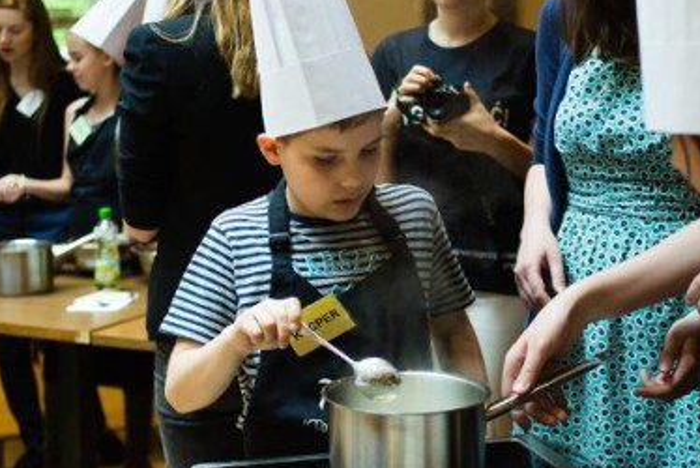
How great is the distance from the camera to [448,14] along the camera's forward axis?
2195 millimetres

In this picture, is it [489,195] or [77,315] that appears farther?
[77,315]

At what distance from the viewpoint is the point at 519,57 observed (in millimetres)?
2172

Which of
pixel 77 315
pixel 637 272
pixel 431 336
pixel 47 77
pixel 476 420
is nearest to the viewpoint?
pixel 476 420

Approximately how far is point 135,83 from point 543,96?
0.59 m

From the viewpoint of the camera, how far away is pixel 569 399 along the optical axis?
144 centimetres

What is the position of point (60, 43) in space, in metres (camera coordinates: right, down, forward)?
(-1.09, -0.71, 4.53)

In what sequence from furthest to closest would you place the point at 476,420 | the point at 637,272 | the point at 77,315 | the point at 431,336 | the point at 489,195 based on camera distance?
the point at 77,315, the point at 489,195, the point at 431,336, the point at 637,272, the point at 476,420

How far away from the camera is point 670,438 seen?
137 centimetres

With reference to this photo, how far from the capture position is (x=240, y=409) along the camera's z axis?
5.70ft

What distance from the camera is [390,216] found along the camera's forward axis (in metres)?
1.44

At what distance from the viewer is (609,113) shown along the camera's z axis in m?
1.38

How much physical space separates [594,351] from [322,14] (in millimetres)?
493

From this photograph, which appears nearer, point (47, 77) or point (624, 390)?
point (624, 390)

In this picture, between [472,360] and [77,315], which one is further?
[77,315]

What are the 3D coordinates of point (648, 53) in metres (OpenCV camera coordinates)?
(0.20, -0.12, 0.82)

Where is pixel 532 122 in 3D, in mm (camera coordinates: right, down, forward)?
(317, -194, 2146)

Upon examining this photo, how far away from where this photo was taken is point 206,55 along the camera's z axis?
1776 millimetres

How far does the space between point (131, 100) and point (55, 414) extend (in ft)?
5.95

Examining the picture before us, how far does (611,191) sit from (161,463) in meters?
2.50

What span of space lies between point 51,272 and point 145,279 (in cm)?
23

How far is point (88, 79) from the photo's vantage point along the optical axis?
3.08 meters

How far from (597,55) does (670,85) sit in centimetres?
64
